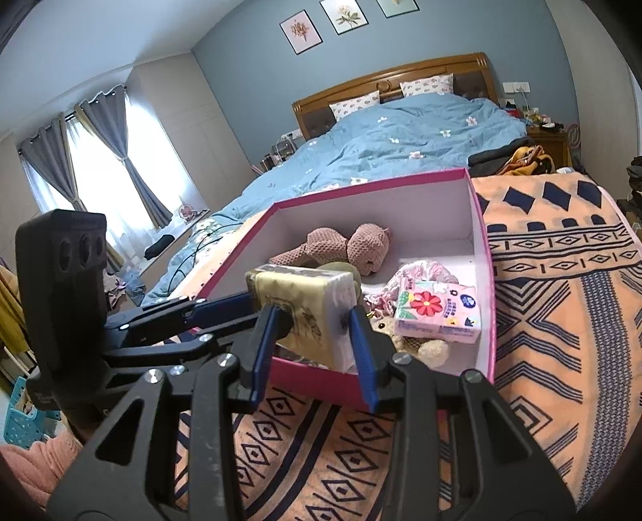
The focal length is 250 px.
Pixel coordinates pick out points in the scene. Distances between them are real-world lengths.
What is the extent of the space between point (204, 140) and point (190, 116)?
336 millimetres

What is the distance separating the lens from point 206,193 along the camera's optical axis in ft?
7.782

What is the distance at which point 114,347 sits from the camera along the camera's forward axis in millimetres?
102

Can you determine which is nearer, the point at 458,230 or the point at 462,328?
the point at 462,328

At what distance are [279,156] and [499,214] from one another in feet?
7.599

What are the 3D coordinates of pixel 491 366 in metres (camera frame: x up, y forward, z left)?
(-0.057, 0.087, -0.088)

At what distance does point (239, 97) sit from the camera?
225.4cm

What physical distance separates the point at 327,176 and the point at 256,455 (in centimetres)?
90.4

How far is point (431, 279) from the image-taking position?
0.225 meters

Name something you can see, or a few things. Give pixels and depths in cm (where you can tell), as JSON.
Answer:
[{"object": "pink box", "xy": [484, 257]}, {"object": "pink tissue packet", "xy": [439, 315], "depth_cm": 16.7}, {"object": "pink knitted toy", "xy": [353, 249], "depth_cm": 30.6}, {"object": "beige plush", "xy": [425, 349], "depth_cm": 16.4}, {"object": "orange patterned blanket", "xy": [562, 301]}]

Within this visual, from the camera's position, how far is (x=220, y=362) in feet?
0.247

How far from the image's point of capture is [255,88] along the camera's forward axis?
2114 mm

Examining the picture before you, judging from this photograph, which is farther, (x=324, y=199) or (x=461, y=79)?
(x=461, y=79)

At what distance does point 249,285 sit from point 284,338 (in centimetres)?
4.0

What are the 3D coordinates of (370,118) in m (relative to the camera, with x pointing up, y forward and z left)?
(0.889, 1.443, -0.391)

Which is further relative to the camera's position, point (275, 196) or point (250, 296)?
point (275, 196)

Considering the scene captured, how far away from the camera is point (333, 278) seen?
0.376 ft

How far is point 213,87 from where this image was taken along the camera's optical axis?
2.279m
